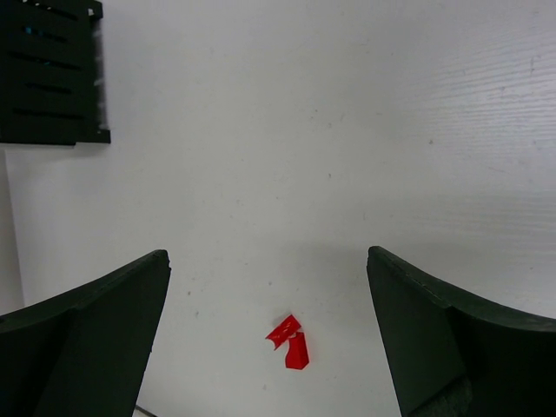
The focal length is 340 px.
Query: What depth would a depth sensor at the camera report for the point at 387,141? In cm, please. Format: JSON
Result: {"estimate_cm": 27.5}
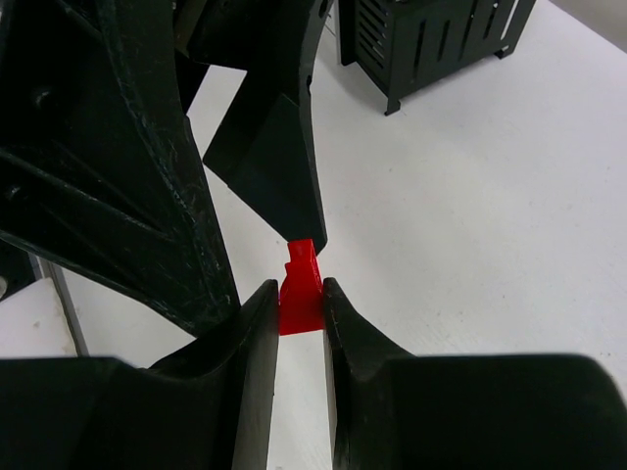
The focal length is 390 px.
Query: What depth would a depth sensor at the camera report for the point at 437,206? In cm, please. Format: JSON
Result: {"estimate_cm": 40.4}
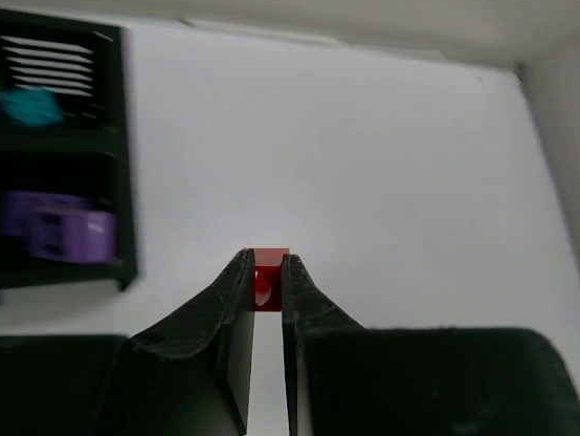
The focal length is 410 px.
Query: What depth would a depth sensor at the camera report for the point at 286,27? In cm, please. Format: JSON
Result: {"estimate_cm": 54.4}
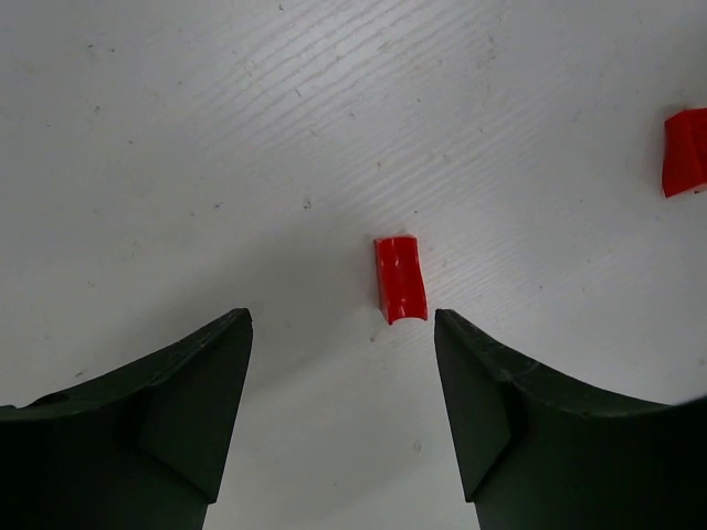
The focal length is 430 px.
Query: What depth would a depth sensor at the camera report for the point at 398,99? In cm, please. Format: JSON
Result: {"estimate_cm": 16.7}
